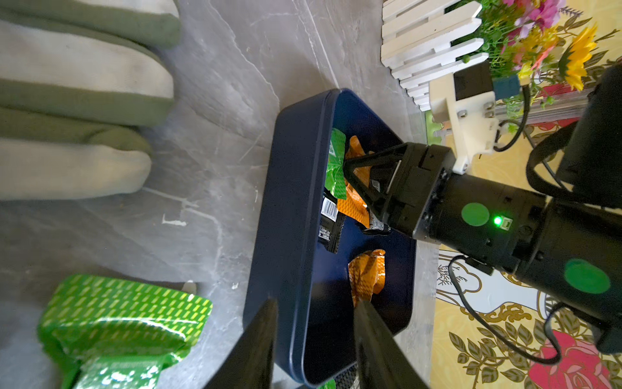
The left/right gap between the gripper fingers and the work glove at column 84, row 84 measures 9.9 cm to the left.
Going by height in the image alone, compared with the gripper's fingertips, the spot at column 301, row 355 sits lower.
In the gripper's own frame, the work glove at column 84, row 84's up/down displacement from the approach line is 8.4 cm up.
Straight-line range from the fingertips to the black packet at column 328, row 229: 11.9 cm.
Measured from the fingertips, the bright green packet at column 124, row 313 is 9.6 cm away.
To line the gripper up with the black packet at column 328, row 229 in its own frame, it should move 1.6 cm to the right and 4.0 cm down.
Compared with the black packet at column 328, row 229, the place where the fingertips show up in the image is lower.
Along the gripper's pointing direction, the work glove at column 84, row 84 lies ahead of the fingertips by 4.0 cm.
